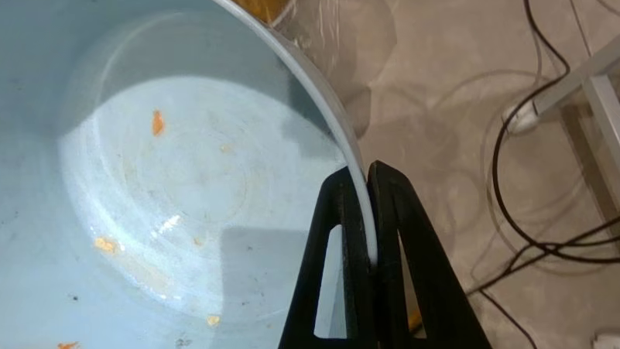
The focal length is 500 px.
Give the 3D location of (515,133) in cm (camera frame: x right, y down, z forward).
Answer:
(29.9, -5.9, 71.9)

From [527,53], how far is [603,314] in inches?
15.60

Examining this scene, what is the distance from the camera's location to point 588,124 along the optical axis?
0.730 meters

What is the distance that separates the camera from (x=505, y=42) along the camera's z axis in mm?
753

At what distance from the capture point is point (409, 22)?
0.753 m

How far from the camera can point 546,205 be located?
69.7 centimetres

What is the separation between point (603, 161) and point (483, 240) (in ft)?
0.729

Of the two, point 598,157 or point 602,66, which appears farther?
point 598,157

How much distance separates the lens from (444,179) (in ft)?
2.292

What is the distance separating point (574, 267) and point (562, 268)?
0.064 ft

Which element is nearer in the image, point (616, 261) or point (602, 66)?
point (602, 66)

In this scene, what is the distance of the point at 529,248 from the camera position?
68.4cm

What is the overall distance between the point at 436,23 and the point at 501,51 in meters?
0.106

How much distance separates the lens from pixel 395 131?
711mm

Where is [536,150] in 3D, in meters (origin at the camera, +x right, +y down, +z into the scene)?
(0.327, -0.034, 0.716)

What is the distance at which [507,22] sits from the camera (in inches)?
30.00

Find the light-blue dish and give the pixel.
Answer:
[121,192]
